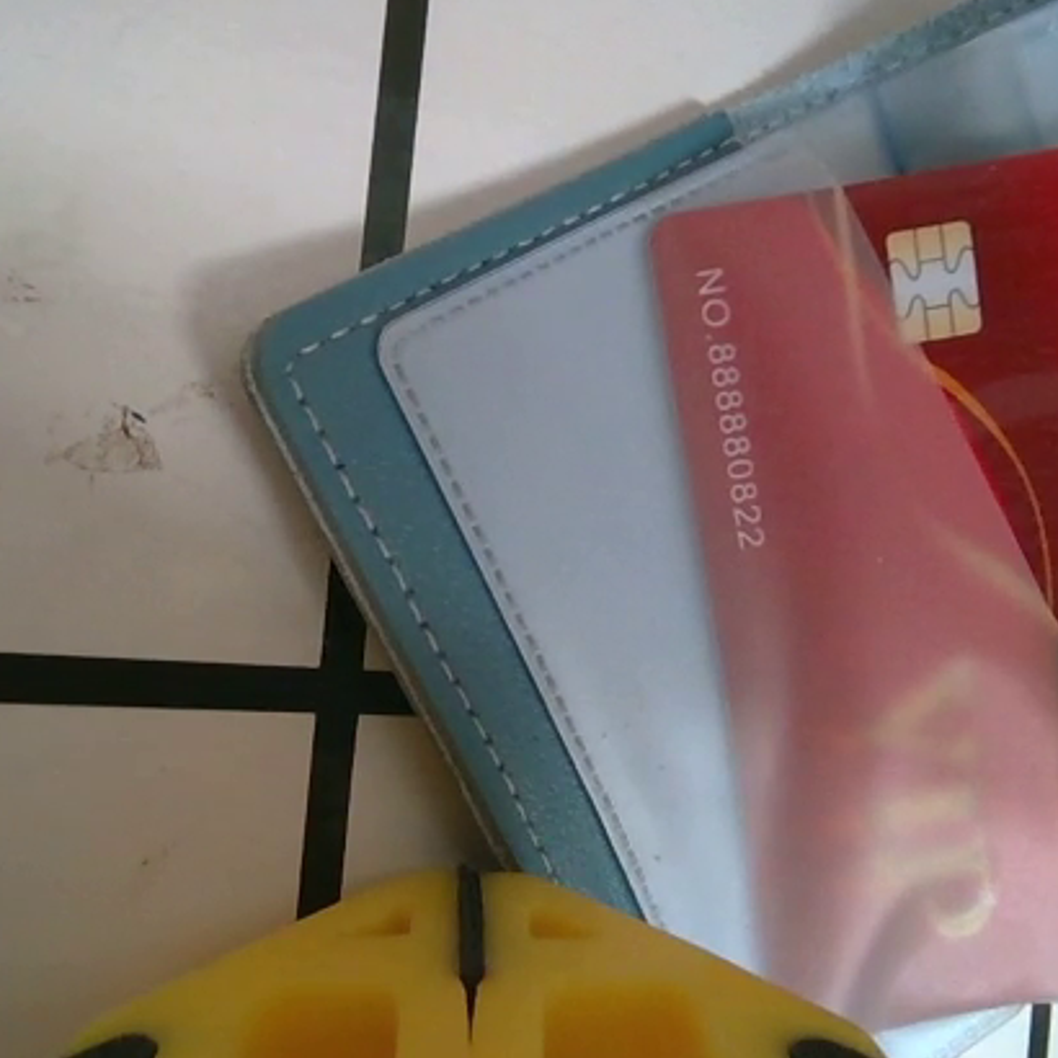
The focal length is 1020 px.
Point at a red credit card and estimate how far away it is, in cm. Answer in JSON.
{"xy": [930, 780], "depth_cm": 10.2}
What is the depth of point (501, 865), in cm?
9.8
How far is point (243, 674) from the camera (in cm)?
8.7
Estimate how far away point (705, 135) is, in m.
0.099
